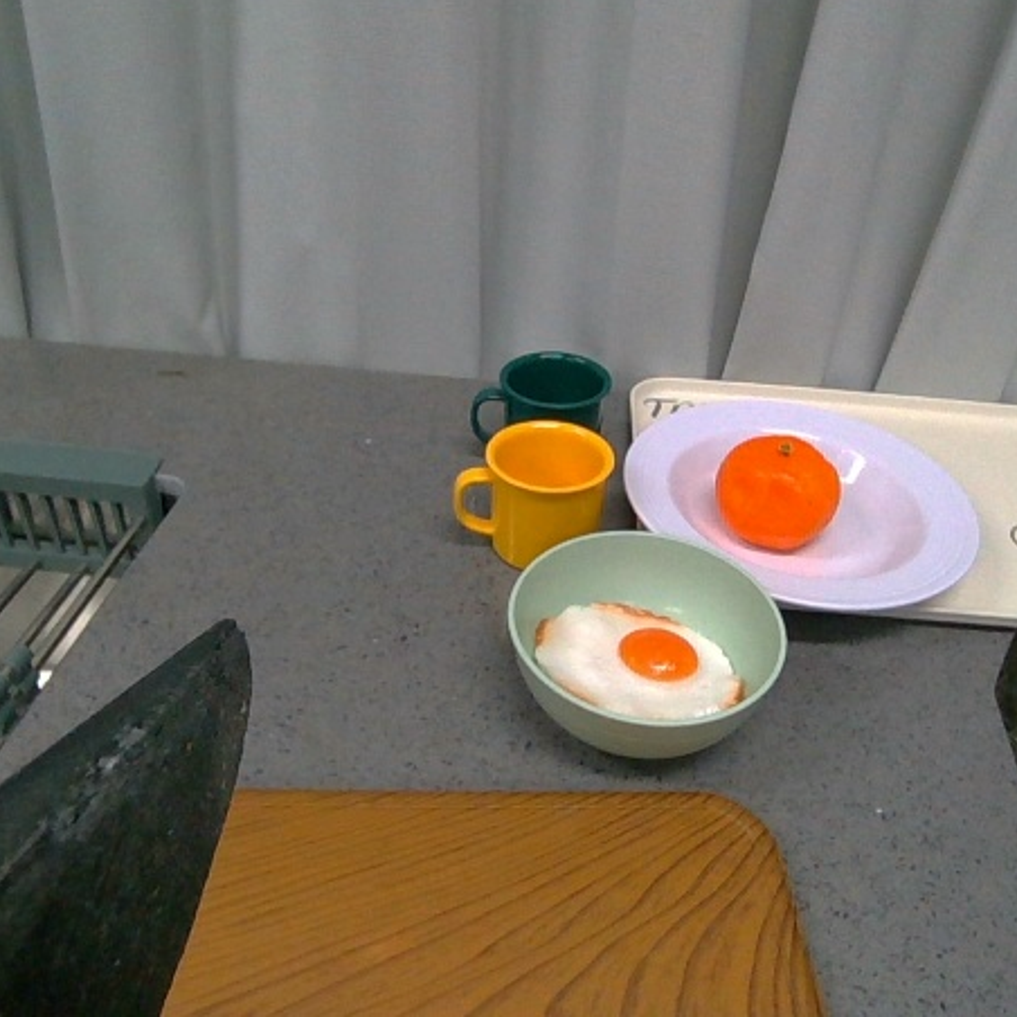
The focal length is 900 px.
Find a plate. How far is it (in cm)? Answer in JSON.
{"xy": [903, 534], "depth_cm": 59.2}
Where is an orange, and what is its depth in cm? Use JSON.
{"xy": [777, 489], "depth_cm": 55.0}
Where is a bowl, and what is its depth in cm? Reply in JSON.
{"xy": [667, 577], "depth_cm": 49.3}
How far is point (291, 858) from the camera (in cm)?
36.6
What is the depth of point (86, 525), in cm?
64.3
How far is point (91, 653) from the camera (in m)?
0.477
